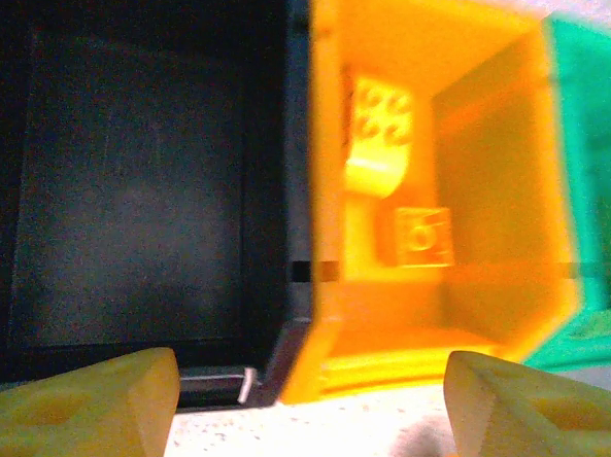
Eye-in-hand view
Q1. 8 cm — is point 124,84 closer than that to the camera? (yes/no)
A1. no

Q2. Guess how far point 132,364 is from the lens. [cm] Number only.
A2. 8.0

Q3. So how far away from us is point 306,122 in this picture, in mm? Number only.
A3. 140

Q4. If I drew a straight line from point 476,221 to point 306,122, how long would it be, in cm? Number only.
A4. 12.5

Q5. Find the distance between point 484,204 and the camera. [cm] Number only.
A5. 21.2

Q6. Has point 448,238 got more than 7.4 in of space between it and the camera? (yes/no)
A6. yes

